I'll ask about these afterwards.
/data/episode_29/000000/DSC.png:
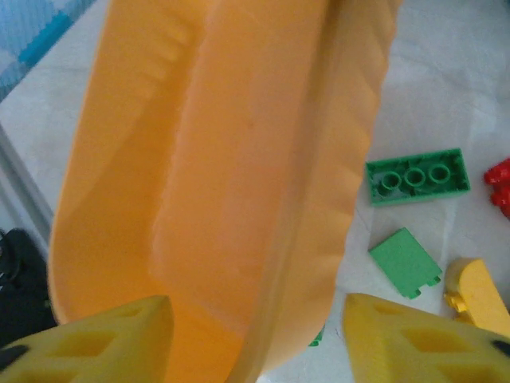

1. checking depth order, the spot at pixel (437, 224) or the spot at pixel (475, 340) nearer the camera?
The spot at pixel (475, 340).
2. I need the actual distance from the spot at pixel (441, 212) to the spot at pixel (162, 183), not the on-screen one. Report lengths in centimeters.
20.7 cm.
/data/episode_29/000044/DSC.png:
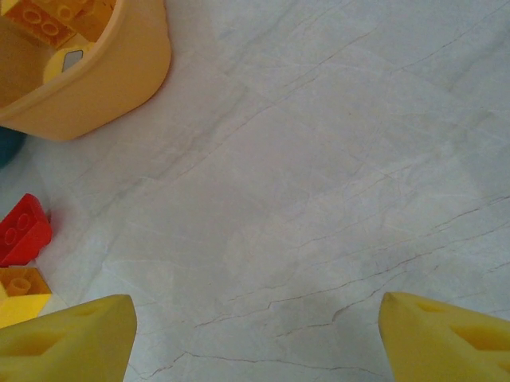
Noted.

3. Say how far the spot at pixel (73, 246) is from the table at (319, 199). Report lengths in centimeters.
19.2 cm.
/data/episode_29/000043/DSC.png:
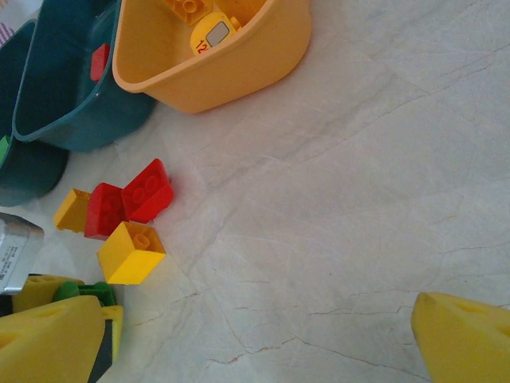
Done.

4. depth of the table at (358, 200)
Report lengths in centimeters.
18.6 cm.
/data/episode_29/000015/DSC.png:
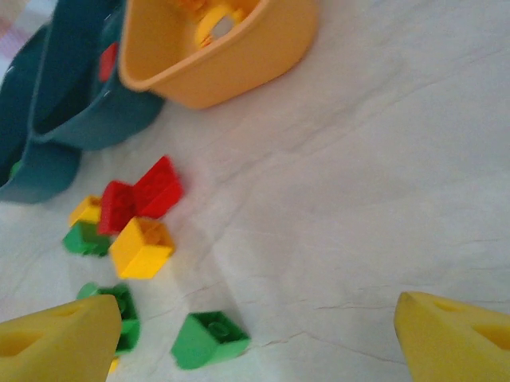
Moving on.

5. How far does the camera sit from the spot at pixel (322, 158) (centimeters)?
20.3 cm.
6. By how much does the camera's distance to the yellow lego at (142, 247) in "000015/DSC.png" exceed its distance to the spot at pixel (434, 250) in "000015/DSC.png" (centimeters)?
8.2 cm.
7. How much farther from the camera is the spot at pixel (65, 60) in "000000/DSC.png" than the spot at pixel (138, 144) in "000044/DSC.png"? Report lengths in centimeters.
13.9 cm.
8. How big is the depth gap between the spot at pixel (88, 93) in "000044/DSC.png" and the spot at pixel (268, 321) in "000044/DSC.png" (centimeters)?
3.5 cm.
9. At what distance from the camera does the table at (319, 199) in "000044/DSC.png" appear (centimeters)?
17.6 cm.
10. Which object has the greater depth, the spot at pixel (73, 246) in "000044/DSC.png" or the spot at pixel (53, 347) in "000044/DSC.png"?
The spot at pixel (73, 246) in "000044/DSC.png".
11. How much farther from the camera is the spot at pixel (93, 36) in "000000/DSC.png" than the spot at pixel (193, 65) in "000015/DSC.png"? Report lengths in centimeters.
16.7 cm.
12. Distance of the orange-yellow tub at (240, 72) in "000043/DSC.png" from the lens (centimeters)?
21.8 cm.
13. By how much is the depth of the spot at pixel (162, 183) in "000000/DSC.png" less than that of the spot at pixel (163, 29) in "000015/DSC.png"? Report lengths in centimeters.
7.8 cm.
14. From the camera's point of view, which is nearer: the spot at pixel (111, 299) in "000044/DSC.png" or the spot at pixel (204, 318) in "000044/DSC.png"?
The spot at pixel (111, 299) in "000044/DSC.png".
